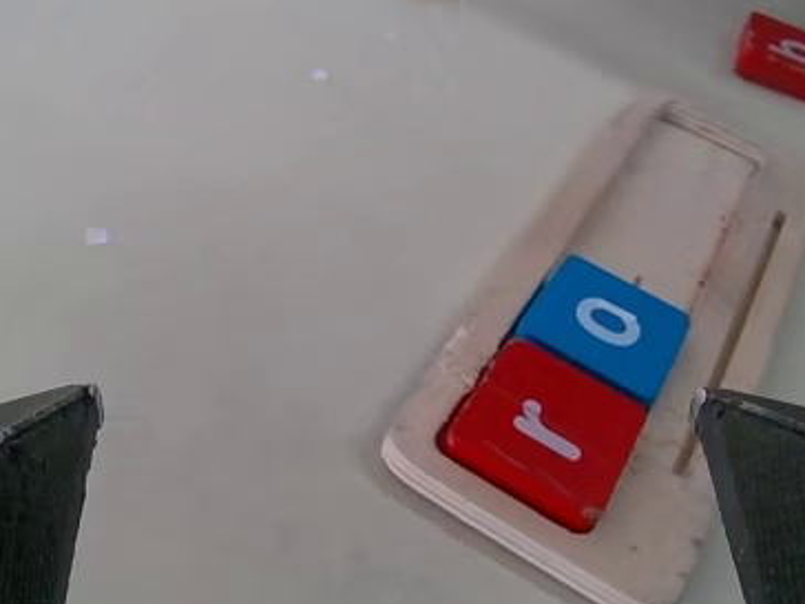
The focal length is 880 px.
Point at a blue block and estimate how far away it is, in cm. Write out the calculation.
Position in the image: (596, 319)
Edge pixels: (539, 291), (672, 361)
Span in the image = √((672 − 539)² + (361 − 291)²) = 150 px
Actual span ≈ 3.1 cm
Depth = focal length × actual span / span in the image = 880 × 3.1 / 150 = 18.2 cm
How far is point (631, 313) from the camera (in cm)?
19.0
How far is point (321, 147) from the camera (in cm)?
22.4
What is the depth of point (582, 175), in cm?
22.5
